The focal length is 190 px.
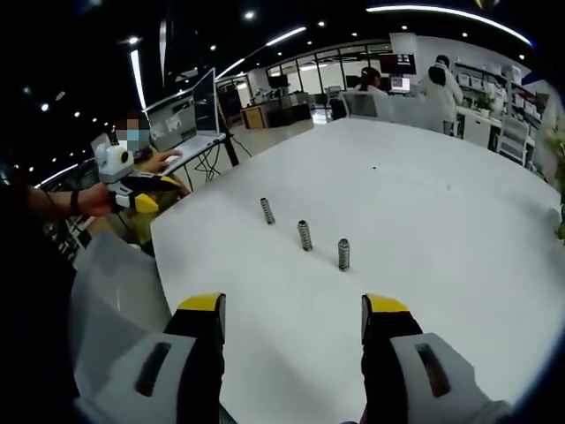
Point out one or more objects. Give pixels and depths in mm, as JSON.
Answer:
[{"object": "spring", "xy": [305, 235], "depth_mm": 285}]

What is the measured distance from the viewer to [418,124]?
32.55 inches

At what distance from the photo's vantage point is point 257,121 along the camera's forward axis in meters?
4.659

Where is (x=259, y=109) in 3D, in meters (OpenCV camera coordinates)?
(-0.841, -2.852, 4.383)

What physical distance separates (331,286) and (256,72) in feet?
22.508

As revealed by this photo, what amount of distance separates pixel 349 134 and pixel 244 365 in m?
0.866

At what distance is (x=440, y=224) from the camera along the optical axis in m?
0.273

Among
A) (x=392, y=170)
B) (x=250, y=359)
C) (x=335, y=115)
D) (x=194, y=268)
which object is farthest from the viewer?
(x=335, y=115)

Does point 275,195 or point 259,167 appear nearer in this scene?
point 275,195

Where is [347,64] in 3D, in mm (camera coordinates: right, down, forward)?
(1768, -4751, 4189)

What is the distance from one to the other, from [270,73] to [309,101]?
1.880 meters

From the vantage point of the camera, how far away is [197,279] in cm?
30.2

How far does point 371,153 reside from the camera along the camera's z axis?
55.8cm

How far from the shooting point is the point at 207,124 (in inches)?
23.02

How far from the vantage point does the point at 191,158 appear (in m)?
0.515

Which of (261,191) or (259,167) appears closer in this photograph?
(261,191)

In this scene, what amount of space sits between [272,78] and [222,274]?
535.5cm

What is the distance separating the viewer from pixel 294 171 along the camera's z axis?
1.805ft
